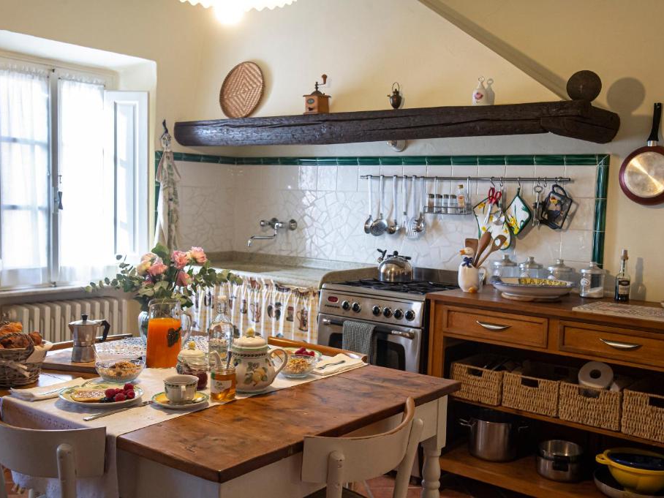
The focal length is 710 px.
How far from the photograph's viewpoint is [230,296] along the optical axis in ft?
15.0

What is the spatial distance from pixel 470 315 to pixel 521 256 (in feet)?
2.25

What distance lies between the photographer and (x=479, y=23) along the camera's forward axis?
404 cm

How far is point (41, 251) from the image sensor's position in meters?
4.58

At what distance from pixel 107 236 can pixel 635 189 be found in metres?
3.40

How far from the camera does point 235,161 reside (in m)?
5.48

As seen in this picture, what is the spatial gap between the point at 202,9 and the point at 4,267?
7.37 feet

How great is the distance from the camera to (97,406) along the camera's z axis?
6.41 feet

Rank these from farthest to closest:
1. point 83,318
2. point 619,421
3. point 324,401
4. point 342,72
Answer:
1. point 342,72
2. point 619,421
3. point 83,318
4. point 324,401

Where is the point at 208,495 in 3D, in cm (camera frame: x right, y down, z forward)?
(-28, 55, 159)

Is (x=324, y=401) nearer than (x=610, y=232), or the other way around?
(x=324, y=401)

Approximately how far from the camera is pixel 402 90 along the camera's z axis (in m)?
4.12

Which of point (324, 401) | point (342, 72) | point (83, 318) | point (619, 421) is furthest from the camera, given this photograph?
point (342, 72)

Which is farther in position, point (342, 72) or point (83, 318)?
point (342, 72)

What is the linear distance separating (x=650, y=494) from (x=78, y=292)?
354 cm

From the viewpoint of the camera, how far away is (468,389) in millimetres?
3609

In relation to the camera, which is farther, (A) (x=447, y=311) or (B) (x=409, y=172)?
(B) (x=409, y=172)

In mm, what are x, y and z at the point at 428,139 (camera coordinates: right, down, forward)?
(570, -646, 4212)

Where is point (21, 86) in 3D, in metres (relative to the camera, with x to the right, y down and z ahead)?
(-1.94, -1.01, 4.45)

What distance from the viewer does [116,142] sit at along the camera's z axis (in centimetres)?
498

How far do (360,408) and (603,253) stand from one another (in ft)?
7.18

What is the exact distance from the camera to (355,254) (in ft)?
15.5

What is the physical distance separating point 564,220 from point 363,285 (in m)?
1.14
